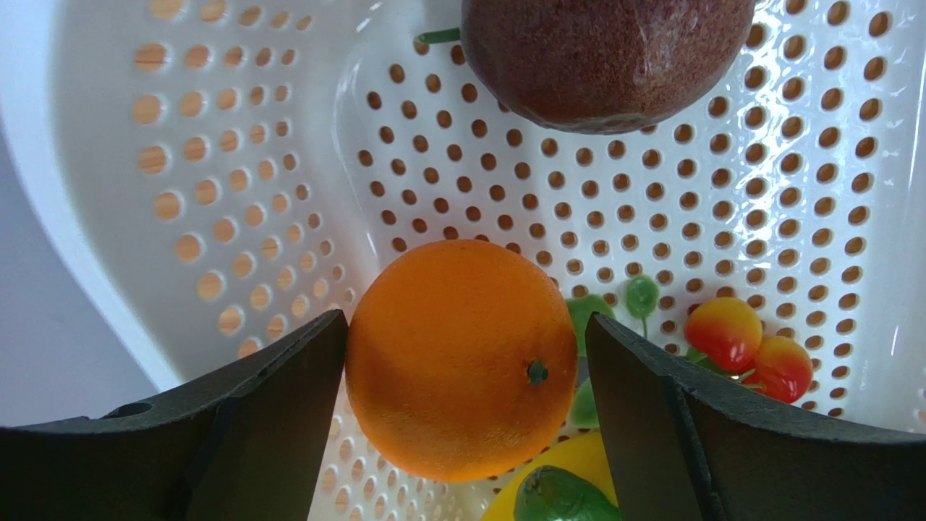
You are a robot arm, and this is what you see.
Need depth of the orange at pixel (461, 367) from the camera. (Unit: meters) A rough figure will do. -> I'd estimate 0.12 meters.
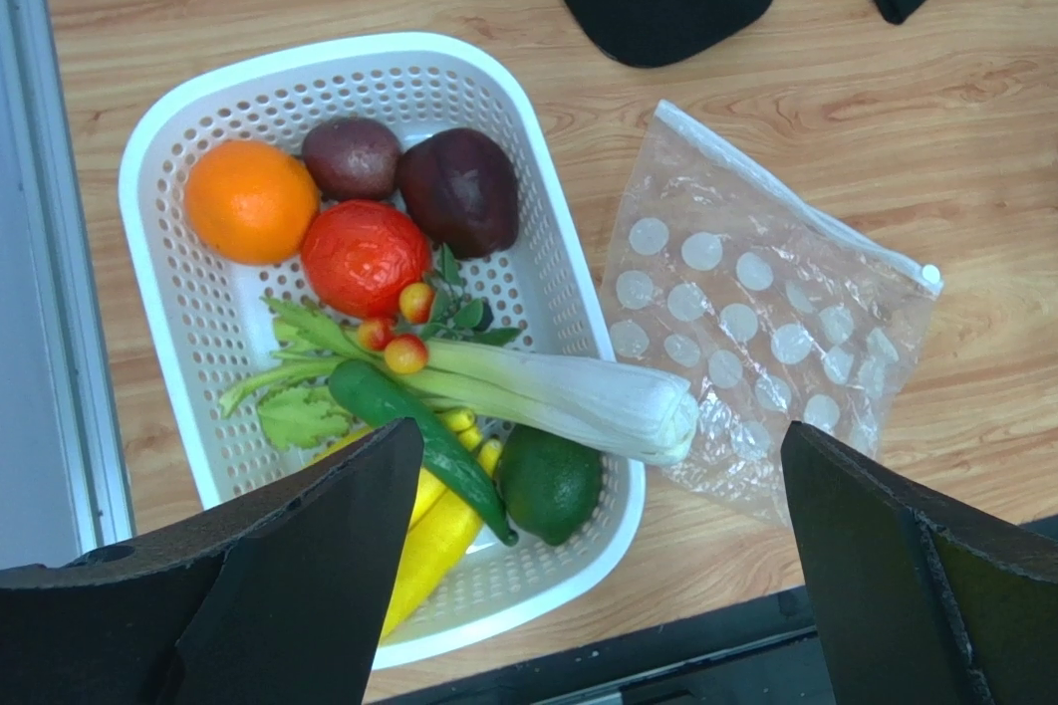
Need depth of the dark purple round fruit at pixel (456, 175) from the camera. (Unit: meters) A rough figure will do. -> I'd estimate 0.40 meters.
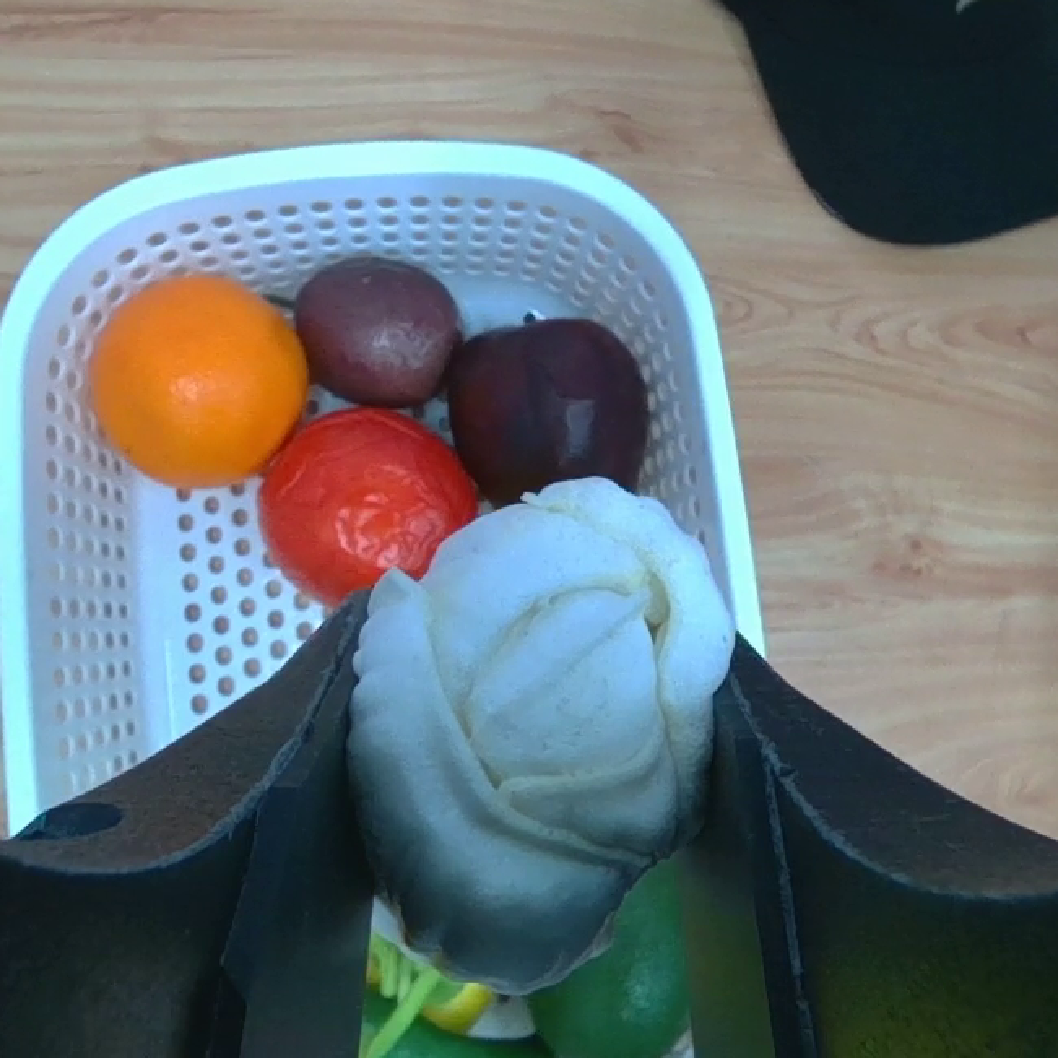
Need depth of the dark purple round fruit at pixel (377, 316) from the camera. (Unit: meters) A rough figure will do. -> I'd estimate 0.38 meters.
